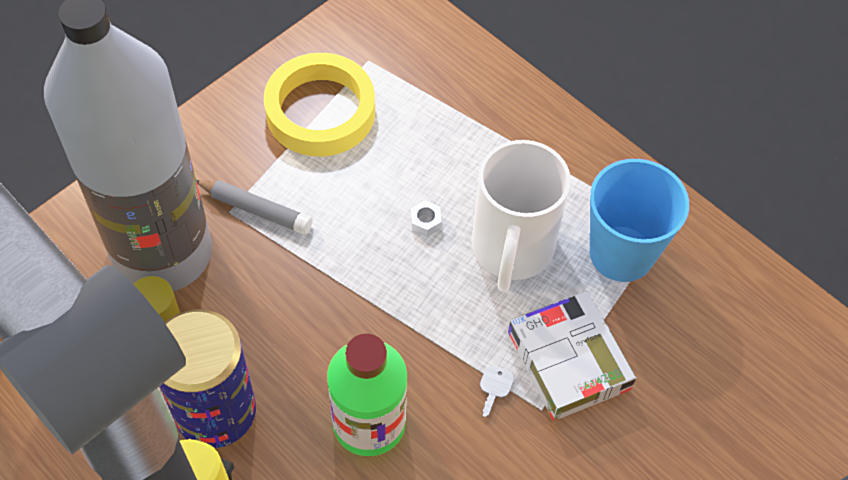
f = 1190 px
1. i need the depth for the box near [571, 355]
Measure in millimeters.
Looks like 971 mm.
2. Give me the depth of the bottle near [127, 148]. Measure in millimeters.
Close to 840 mm.
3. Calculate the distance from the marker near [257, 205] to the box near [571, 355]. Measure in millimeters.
Approximately 305 mm.
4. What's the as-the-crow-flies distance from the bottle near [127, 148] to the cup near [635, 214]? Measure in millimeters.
Roughly 446 mm in a straight line.
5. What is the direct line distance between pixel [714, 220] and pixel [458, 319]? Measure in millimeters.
About 254 mm, straight-line.
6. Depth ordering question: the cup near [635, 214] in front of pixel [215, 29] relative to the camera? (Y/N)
Y
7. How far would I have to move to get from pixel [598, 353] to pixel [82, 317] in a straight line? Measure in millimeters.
Somewhere around 546 mm.
